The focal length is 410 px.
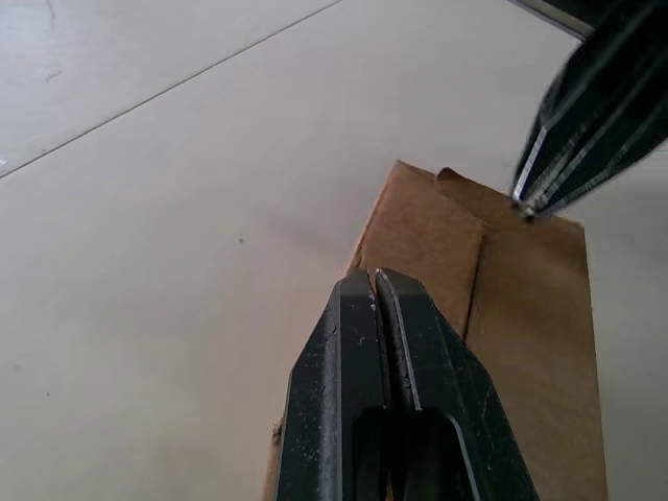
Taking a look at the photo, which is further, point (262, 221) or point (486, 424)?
point (262, 221)

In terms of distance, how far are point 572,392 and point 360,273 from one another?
0.061m

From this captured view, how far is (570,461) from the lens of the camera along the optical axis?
0.301 ft

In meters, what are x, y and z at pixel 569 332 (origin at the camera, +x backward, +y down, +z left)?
(-0.111, 0.023, -0.063)

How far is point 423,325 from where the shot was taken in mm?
67

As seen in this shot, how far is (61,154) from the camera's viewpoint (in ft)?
0.673

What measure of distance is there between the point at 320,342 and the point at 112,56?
10.97 inches

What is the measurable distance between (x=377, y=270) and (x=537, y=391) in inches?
1.95

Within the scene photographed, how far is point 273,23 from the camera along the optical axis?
310mm

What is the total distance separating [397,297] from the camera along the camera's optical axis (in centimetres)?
7.4

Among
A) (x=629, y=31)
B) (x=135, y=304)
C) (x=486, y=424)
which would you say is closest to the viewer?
(x=486, y=424)

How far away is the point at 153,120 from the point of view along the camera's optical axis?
0.760 ft

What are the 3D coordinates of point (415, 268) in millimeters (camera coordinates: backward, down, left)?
(-110, 5, -22)

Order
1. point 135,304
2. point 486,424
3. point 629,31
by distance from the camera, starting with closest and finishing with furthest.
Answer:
point 486,424, point 629,31, point 135,304

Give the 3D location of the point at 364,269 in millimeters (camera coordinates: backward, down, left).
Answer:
(-101, 5, -7)

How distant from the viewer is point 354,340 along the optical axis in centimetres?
6.5

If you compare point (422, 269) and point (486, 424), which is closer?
point (486, 424)

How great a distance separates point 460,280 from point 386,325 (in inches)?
1.88

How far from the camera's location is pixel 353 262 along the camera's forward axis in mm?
112

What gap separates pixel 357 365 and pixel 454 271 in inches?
2.37

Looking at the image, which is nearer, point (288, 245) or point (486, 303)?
point (486, 303)

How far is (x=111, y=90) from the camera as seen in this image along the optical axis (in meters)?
0.244
